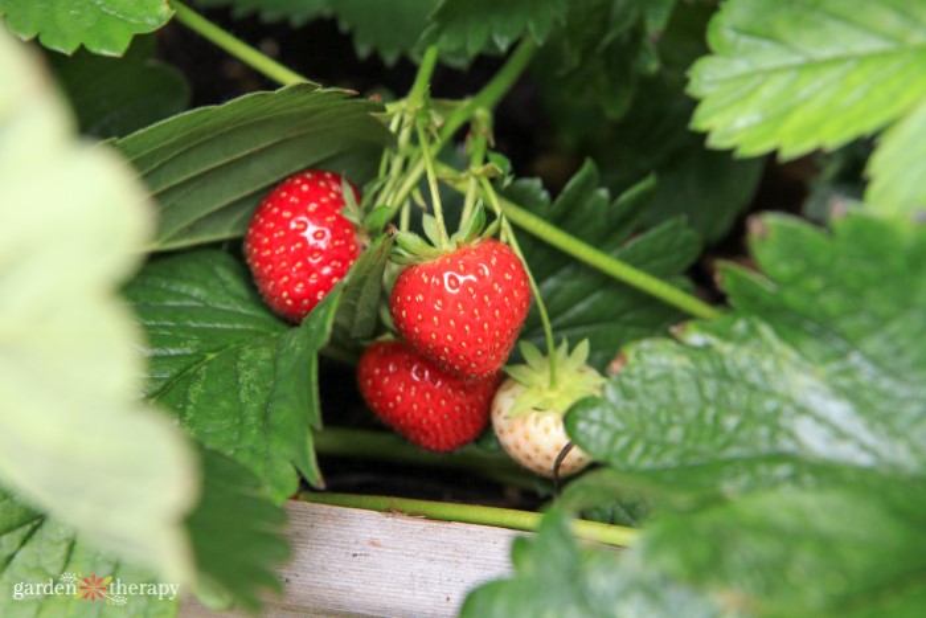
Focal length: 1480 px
The breadth of the green stem located at (474, 516) is about 0.003 metres.
The white unripe strawberry located at (543, 408) has a width of 0.023 metres.
The red strawberry located at (300, 242) is approximately 0.023 metres in width.
